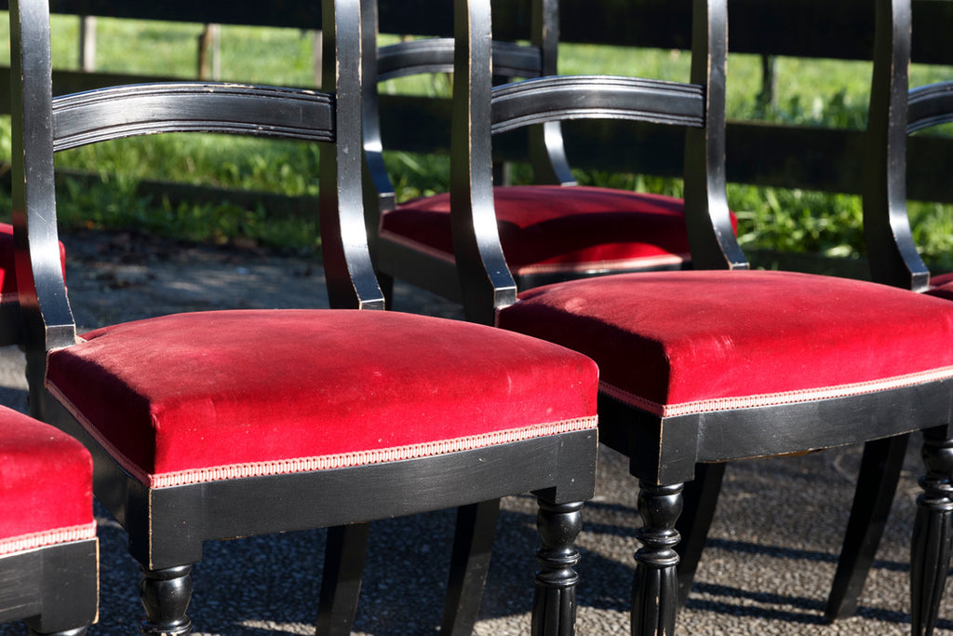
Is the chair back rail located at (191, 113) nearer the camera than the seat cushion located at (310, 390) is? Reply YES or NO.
NO

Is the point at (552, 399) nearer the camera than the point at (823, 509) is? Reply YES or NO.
YES

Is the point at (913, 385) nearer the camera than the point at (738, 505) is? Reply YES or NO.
YES

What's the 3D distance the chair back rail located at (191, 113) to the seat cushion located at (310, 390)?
0.48 m

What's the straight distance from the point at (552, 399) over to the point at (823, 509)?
1.15 m

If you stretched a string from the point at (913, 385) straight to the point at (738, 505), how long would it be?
0.87 m

